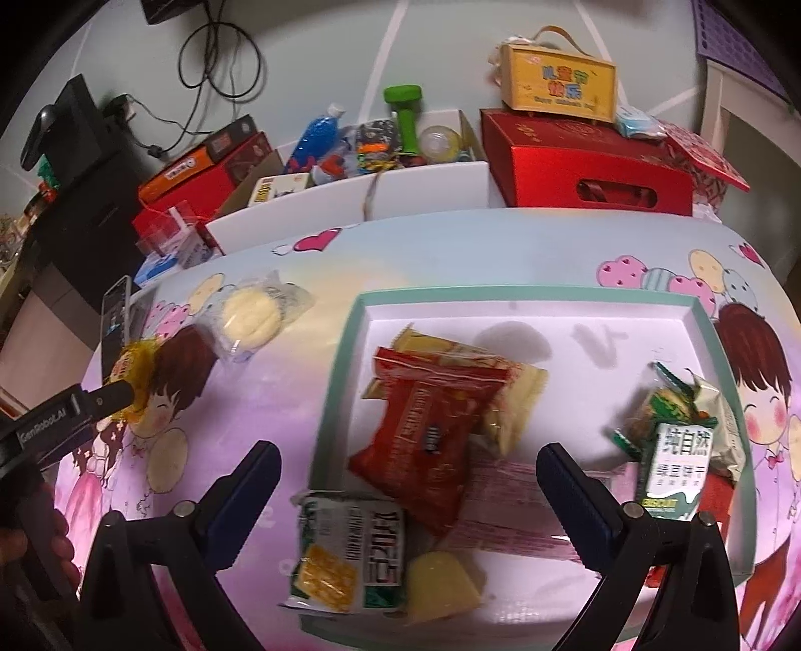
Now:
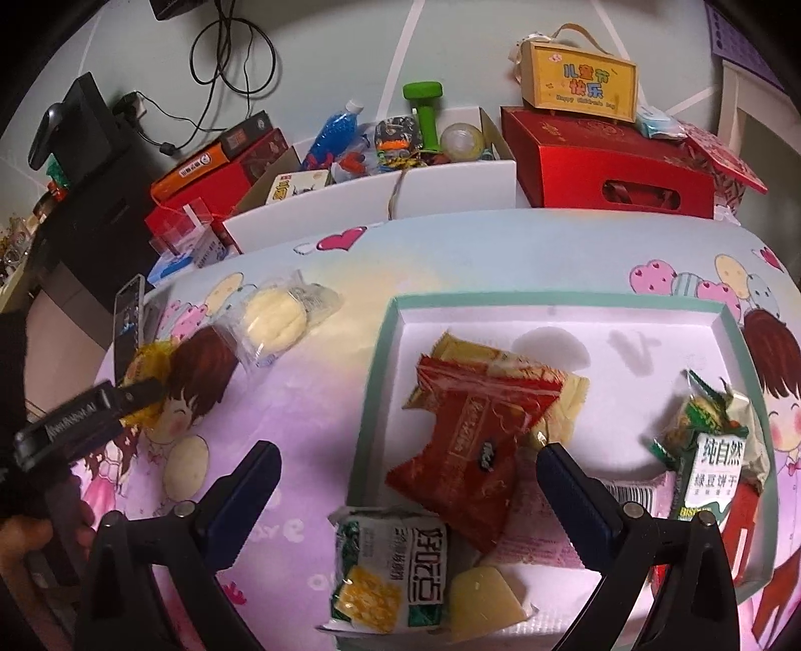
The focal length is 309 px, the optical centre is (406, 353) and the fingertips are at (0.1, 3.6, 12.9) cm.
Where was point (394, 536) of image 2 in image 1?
[349, 517]
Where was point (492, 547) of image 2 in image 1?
[447, 531]
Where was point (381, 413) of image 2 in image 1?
[344, 403]
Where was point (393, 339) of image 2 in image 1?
[358, 334]
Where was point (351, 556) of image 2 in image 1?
[308, 535]
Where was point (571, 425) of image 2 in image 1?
[527, 415]
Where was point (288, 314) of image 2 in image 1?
[263, 312]
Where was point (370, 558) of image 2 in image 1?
[327, 537]
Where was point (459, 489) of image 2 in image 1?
[410, 472]
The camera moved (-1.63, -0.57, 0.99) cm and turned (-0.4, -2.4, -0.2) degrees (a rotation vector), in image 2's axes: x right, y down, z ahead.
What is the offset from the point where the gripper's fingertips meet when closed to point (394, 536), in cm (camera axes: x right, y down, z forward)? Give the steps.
Match in image 1: (349, 517)
Lens distortion: too large to triangulate
Estimated depth ≈ 12.4 cm
Right of the camera ≈ -0.5 cm
Down from the camera ≈ 8.4 cm
Offset = (right, down, depth) − fingertips = (-0.5, 8.4, 12.4) − (0.1, 3.6, 12.9) = (-0.6, 4.8, -0.5) cm
Between the fingers? no
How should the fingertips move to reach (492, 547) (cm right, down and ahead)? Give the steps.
Match in image 1: (447, 531)
Lens distortion: too large to triangulate
Estimated depth ≈ 12.2 cm
Right of the camera ≈ 4.1 cm
Down from the camera ≈ 9.2 cm
Offset = (right, down, depth) − fingertips = (4.1, 9.2, 12.2) − (0.1, 3.6, 12.9) = (4.0, 5.6, -0.7) cm
Between the fingers? no
